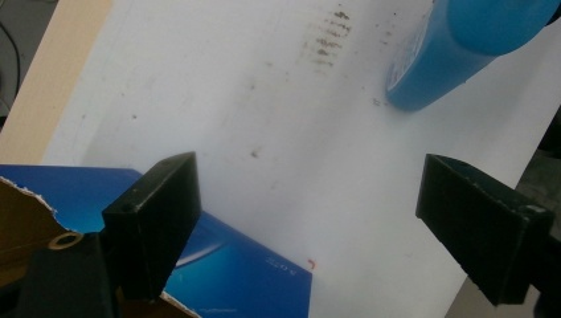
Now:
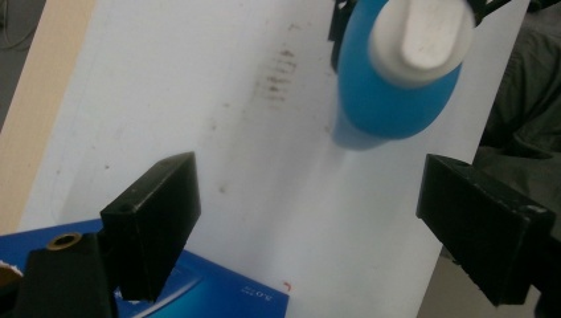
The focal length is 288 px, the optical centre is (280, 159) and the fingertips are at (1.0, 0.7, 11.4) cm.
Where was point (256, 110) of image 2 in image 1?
[300, 73]
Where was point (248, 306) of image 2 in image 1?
[271, 277]
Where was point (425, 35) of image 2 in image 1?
out of view
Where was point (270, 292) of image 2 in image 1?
[294, 267]
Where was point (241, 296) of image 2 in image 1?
[265, 266]
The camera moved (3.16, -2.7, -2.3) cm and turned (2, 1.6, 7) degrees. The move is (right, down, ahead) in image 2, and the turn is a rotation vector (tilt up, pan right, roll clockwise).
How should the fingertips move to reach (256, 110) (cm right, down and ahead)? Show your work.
Same point in image 1: (300, 73)
Lens distortion: small
With the camera's turn undone = (300, 73) rotated by (-2, -1.6, -7) degrees = (282, 83)
Shift in y = 83 - 110 = -27 px
Pixels from centre = 83 - 159 = -76 px
Depth = (focal length · move down - pixels from centre · move ahead) / shift = (288 · (-2.7) - (-76) · (-2.3)) / (-27) = (-777.6 - 174.8) / (-27) = -952.4 / (-27) = 35.3 cm
Right of the camera = (x - centre x) · depth / focal length = (256 - 280) · 35.3 / 288 = -2.9 cm
Down from the camera = (y - centre y) · depth / focal length = (110 - 159) · 35.3 / 288 = -6.0 cm
From the fingertips = (right, down, depth) - fingertips = (-2.9, -6.0, 35.3) - (1.0, 0.7, 11.4) = (-3.9, -6.7, 23.9) cm
If I closed now, would that point be between the fingertips? no
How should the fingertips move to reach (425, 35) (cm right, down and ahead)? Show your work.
Same point in image 1: out of view, so can't triangulate
Depth ≈ 10.0 cm
Right of the camera = (x - centre x) · depth / focal length = (425 - 280) · 10.0 / 288 = 5.0 cm
Down from the camera = (y - centre y) · depth / focal length = (35 - 159) · 10.0 / 288 = -4.3 cm
From the fingertips = (right, down, depth) - fingertips = (5.0, -4.3, 10.0) - (1.0, 0.7, 11.4) = (4.0, -5.0, -1.4) cm
If I closed now, would that point be between the fingertips? no
